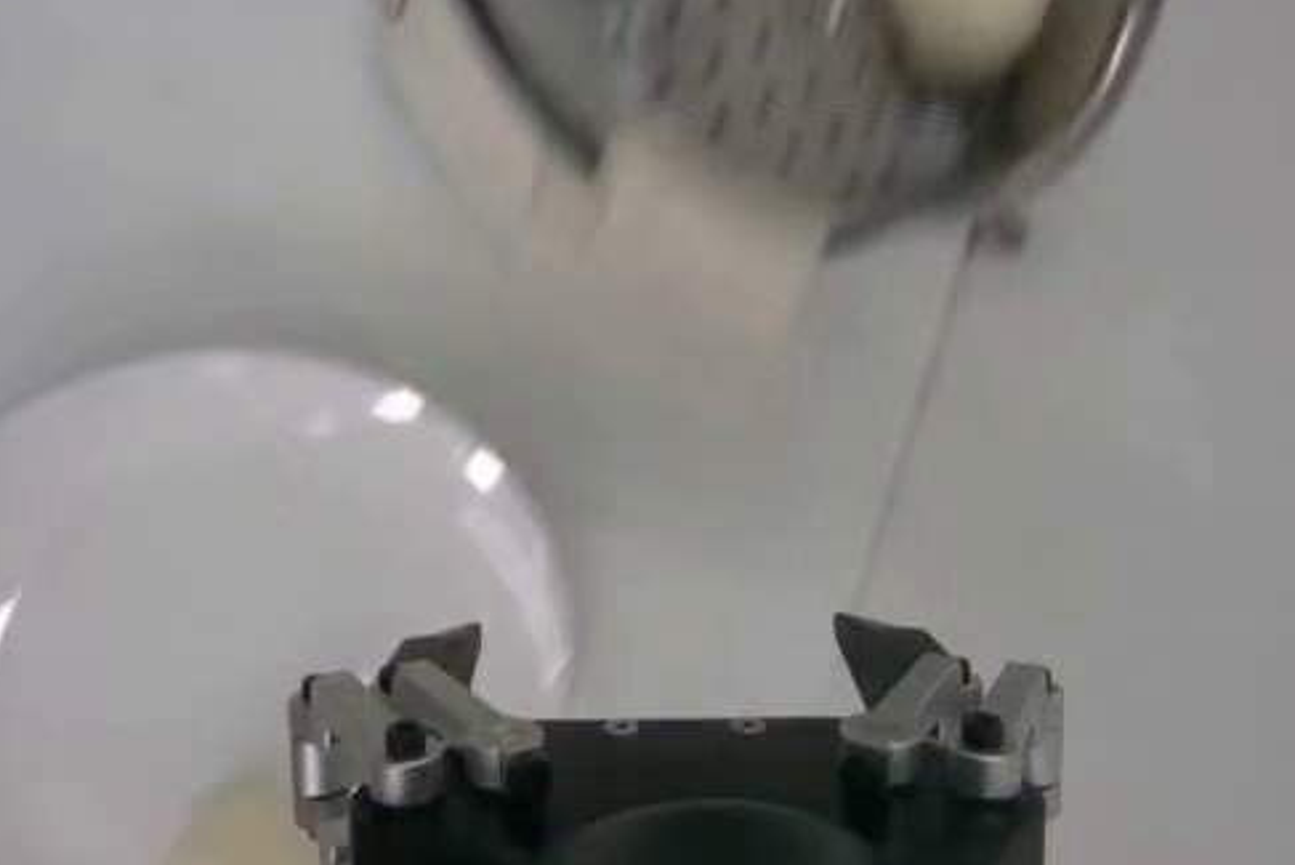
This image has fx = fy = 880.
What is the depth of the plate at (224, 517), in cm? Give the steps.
Actual span ≈ 19.7 cm
Edges: (51, 392), (235, 776)
Span in pixels = √((235 − 51)² + (776 − 392)²) = 426 px
Distance from the camera = focal length × actual span ÷ span in pixels = 880 × 19.7 ÷ 426 = 40.7 cm
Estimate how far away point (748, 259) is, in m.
0.296
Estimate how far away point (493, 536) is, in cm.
45.1
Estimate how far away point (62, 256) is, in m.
0.384
